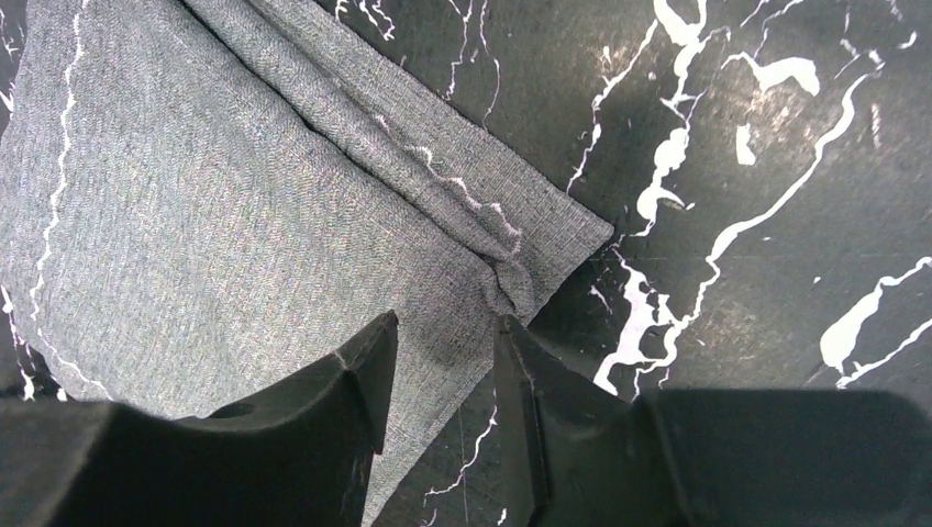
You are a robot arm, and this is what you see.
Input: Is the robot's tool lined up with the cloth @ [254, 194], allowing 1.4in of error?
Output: no
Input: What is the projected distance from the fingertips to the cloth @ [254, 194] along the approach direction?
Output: 7.2cm
